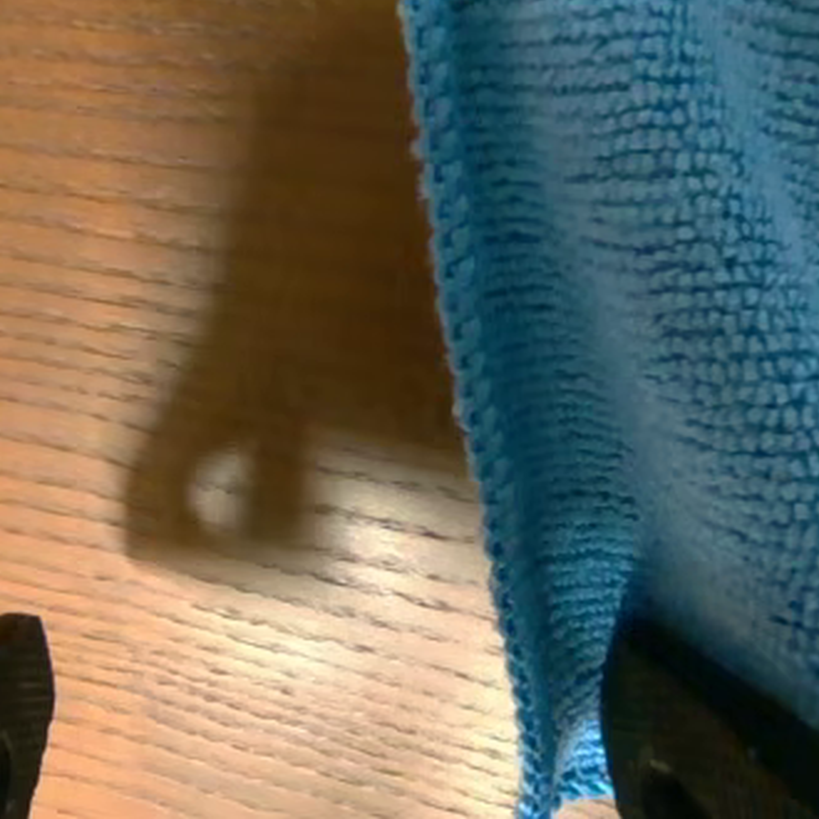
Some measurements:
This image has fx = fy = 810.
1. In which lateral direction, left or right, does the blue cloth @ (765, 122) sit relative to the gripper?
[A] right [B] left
[A]
